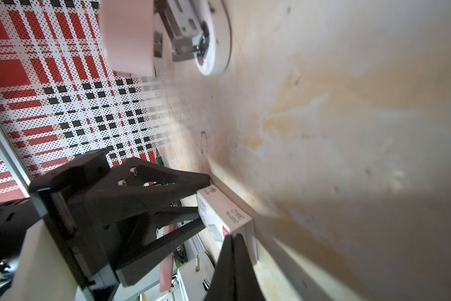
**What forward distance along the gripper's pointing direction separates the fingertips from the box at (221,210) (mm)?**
around 18 mm

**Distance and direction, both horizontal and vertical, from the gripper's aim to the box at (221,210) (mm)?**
left by 5 mm, up by 7 mm

